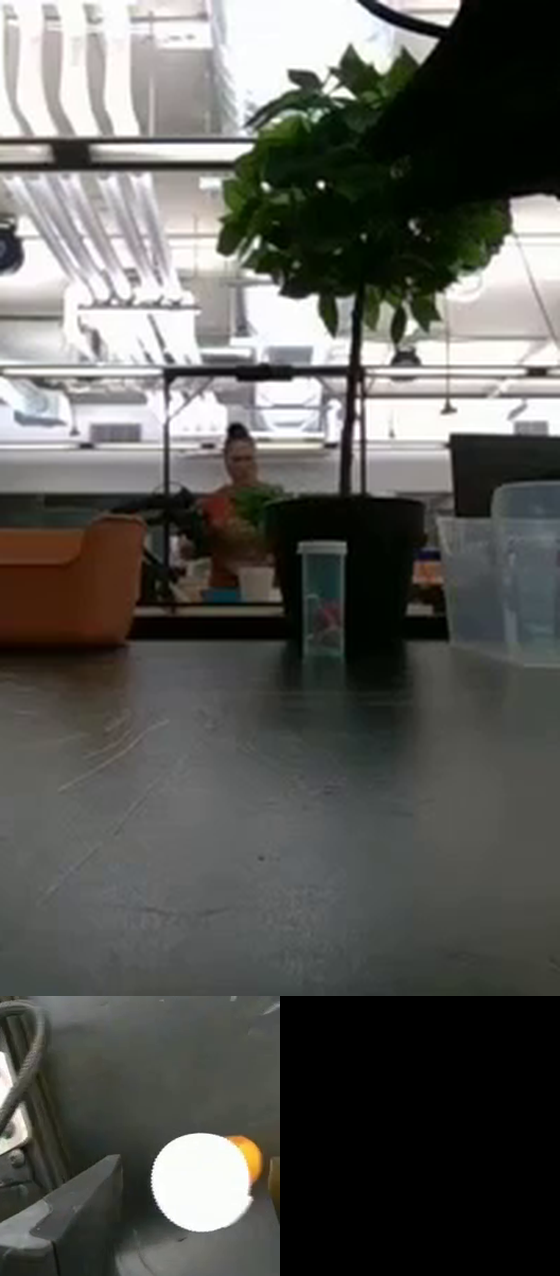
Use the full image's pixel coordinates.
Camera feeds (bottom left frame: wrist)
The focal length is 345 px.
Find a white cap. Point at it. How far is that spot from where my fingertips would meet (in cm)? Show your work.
Where the fingertips would meet: pixel (198, 1170), depth ~ 11.0 cm
White cap: pixel (201, 1183), depth ~ 10.4 cm
Ahead = object depth - fingertip depth = 10.4 - 11.0 = -0.6 cm
Right of the fingertips ~ 0.0 cm
Down from the fingertips ~ 0.3 cm
Total distance = sqrt(ahead**2 + right**2 + down**2) = sqrt((-0.6)**2 + 0.0**2 + 0.3**2) = 0.7 cm
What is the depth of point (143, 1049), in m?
0.168
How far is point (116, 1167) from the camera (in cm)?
9.8
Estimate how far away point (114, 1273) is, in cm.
17.0
